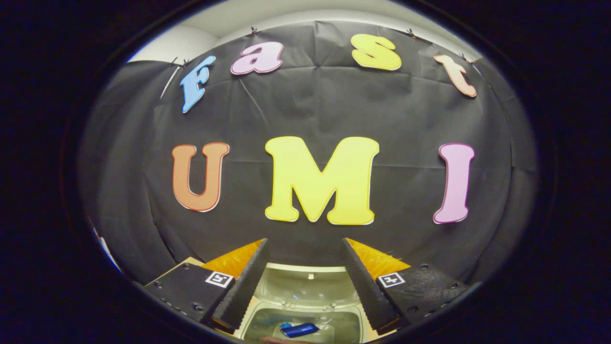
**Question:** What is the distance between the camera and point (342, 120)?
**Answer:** 414 millimetres or so.

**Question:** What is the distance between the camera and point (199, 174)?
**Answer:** 478 millimetres or so.

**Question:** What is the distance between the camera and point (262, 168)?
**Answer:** 463 millimetres or so.

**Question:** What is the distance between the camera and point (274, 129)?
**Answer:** 450 millimetres or so.

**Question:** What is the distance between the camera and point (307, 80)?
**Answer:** 411 millimetres or so.

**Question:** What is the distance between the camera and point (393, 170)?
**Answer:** 392 millimetres or so.

